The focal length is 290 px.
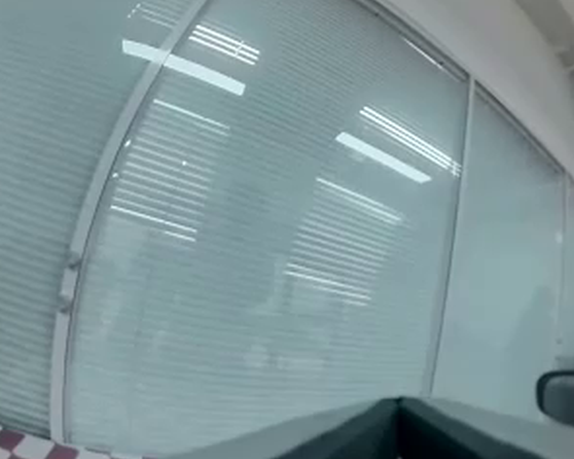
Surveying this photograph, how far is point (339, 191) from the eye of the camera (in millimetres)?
859

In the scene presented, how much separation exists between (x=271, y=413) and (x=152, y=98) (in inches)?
33.51

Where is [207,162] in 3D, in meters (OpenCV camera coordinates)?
(-0.203, -0.167, 0.763)

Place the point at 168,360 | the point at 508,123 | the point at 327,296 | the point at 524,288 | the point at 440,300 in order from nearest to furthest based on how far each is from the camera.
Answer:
the point at 168,360 → the point at 327,296 → the point at 440,300 → the point at 524,288 → the point at 508,123

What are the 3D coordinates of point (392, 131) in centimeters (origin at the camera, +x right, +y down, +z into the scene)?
(34.6, -34.9, 94.8)

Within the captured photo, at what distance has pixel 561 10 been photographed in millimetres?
1234

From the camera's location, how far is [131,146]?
709 mm

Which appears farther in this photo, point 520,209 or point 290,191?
point 520,209

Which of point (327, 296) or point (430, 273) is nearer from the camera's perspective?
point (327, 296)

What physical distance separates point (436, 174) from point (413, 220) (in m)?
0.226

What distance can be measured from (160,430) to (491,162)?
153.5 cm

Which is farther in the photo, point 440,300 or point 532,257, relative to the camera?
point 532,257

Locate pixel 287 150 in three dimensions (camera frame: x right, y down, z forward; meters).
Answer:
(-0.005, -0.220, 0.831)

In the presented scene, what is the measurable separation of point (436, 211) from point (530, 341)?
35.67 inches

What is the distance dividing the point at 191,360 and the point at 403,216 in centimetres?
74.7

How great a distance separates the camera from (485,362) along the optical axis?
93.3cm

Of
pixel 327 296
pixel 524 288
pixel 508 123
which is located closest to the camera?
pixel 327 296

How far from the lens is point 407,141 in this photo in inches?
37.87

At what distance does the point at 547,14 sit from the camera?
4.364 ft

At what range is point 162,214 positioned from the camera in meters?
0.717

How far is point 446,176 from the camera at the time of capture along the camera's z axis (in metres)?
0.992

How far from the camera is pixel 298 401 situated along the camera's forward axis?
73.3 cm

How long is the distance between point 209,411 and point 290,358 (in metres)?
0.245
